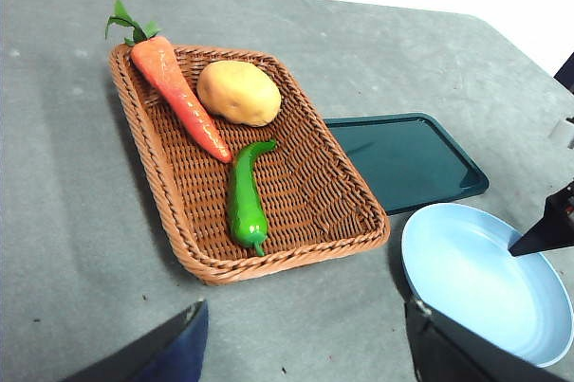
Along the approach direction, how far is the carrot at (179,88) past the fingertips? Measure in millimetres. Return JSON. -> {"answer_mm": 322}
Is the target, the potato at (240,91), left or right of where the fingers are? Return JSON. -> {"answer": "left"}
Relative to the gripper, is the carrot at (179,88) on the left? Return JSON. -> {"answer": true}
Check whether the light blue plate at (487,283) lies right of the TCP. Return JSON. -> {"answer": true}
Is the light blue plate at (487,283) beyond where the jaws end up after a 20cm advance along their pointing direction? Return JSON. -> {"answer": true}
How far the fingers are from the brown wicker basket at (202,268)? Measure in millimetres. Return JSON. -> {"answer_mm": 180}
